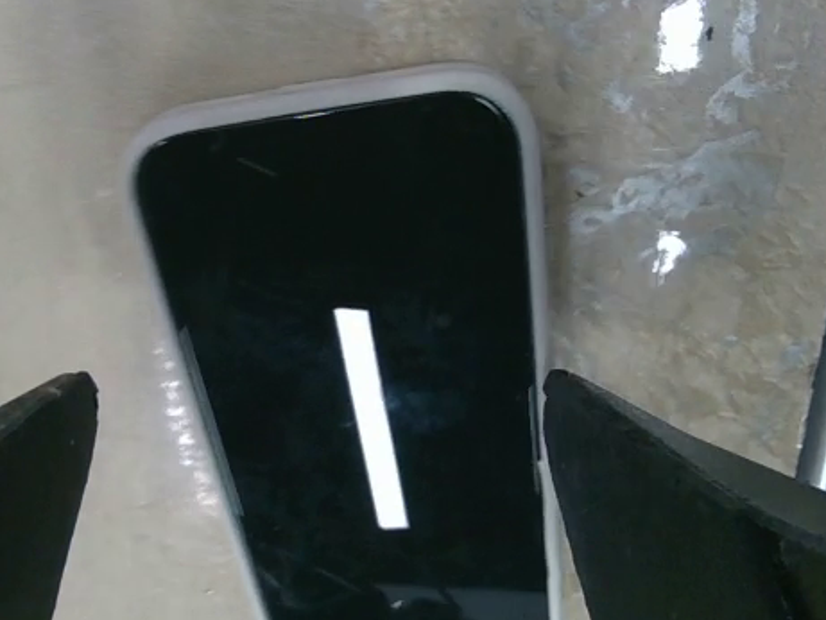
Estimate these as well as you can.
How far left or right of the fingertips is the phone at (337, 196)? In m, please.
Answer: right by 0.005 m
